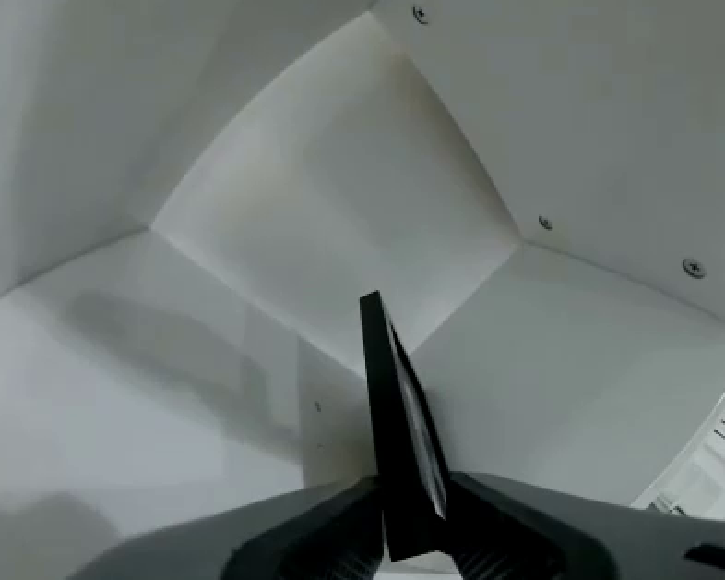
The point at (309,181) is at a depth of 22.5 cm.
The image puts the point at (491,135) at a depth of 17.4 cm.
The distance from the camera to the point at (369,180) is 23.4 cm.
Comparing the point at (617,279) with the point at (467,270), the nearer to the camera is the point at (617,279).
